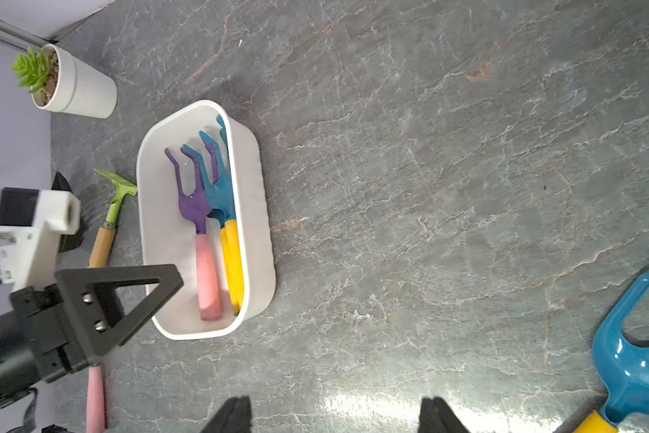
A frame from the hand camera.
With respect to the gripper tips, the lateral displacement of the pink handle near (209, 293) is 5.9 inches left.
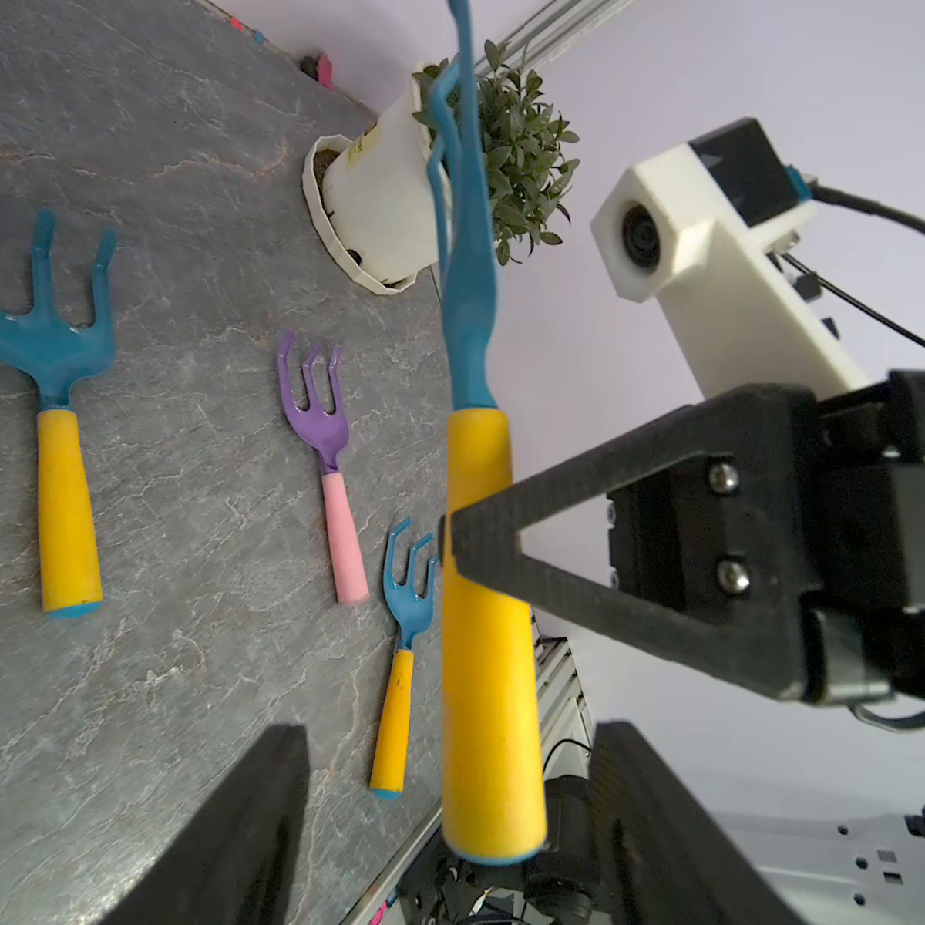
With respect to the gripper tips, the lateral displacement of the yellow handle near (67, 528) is 7.5 inches left.
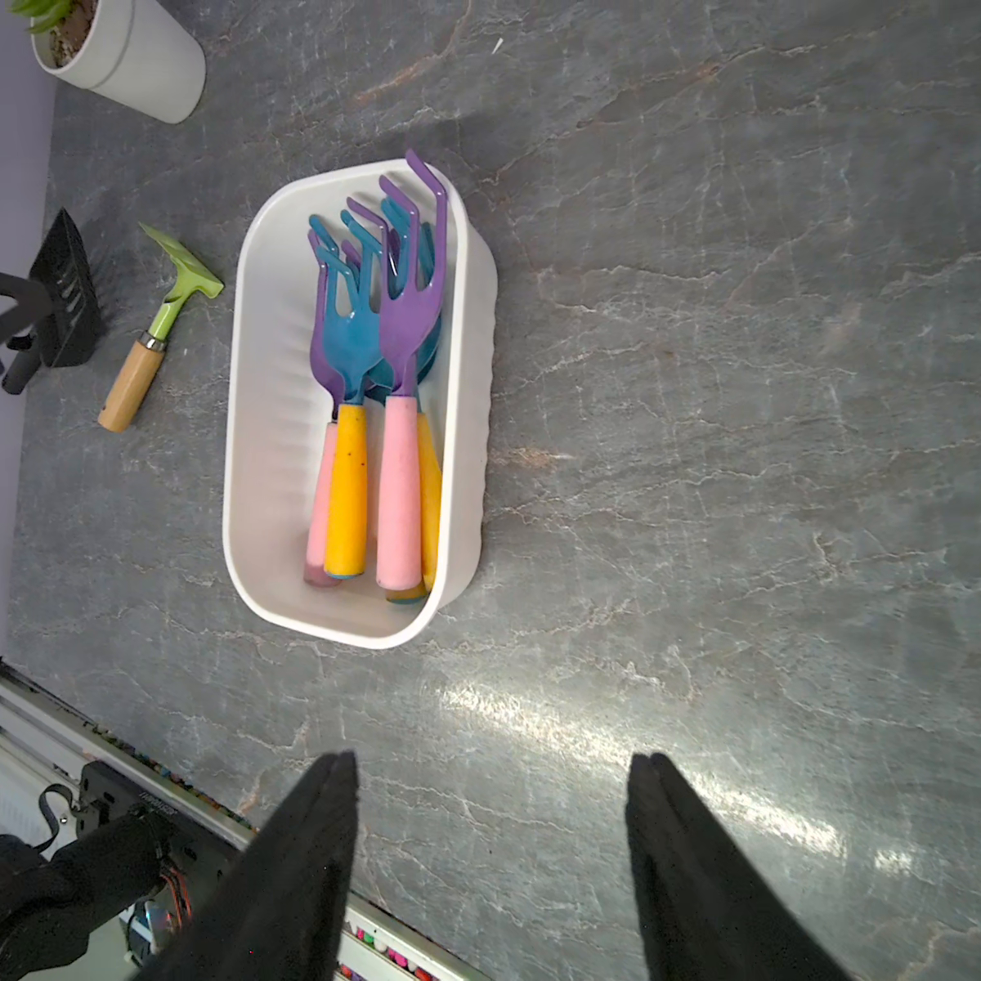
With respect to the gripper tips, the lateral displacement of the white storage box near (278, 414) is 5.6 inches left.
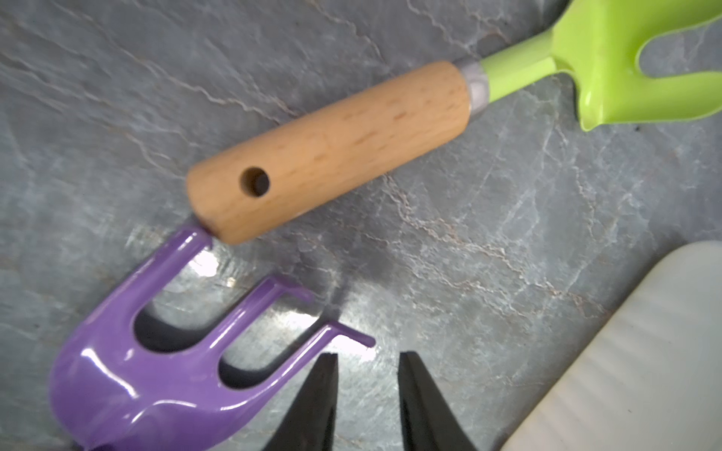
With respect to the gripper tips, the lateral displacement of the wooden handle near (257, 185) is 1.1 inches left.
